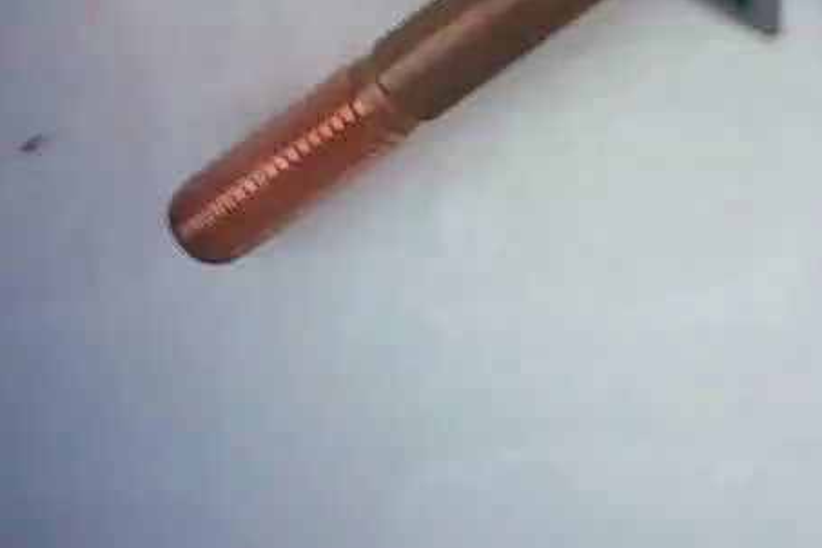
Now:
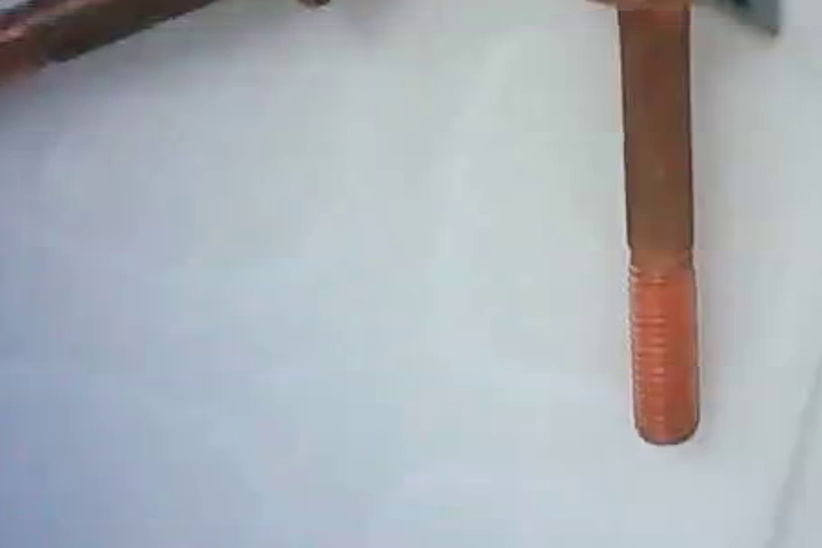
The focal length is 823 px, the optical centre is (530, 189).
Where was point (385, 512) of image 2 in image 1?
out of view
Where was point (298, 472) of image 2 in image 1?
out of view
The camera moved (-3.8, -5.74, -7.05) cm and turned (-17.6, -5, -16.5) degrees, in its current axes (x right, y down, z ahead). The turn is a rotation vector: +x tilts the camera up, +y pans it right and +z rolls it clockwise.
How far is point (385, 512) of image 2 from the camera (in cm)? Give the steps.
In image 1: out of view, so can't triangulate
Estimated depth ≈ 23.6 cm
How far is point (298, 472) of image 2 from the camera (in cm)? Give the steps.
In image 1: out of view, so can't triangulate
Estimated depth ≈ 23.6 cm
